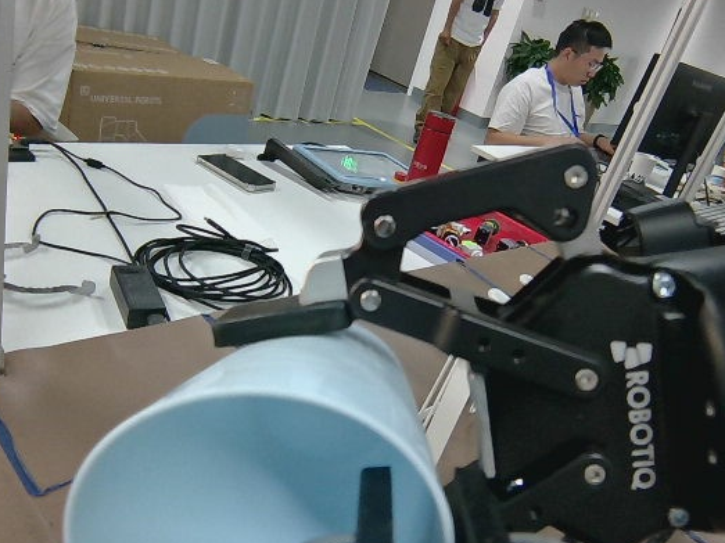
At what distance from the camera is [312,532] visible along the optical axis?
0.184m

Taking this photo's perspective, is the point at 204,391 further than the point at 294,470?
No

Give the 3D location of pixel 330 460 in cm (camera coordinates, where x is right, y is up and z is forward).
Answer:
(-0.9, -5.3, 18.1)

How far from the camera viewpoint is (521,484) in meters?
0.168

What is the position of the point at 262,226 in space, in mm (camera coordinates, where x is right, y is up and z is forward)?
(-177, 80, 1151)

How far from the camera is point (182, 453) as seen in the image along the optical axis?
0.551 ft

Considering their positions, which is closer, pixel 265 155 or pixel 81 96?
pixel 265 155

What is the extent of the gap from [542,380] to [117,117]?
9.674 feet

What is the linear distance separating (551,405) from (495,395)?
0.014 metres

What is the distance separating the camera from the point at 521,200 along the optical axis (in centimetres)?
15.8

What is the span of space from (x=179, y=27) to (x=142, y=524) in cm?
395.1

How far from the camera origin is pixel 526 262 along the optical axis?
3.803 ft

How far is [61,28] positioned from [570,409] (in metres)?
1.591

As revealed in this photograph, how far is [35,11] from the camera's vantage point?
1400mm

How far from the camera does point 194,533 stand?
0.560 feet

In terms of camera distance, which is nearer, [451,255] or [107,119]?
[451,255]

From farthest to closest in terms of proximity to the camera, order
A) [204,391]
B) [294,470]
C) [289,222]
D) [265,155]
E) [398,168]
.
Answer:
[398,168]
[265,155]
[289,222]
[294,470]
[204,391]

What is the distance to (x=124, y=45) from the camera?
125.26 inches

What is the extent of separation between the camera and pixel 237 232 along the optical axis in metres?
1.105

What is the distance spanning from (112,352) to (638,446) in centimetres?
55.6

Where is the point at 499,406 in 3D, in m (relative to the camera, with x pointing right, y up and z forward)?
(0.036, -0.035, 0.167)

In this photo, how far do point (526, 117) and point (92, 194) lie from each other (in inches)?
79.98

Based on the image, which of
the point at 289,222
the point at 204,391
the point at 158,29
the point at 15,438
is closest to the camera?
the point at 204,391
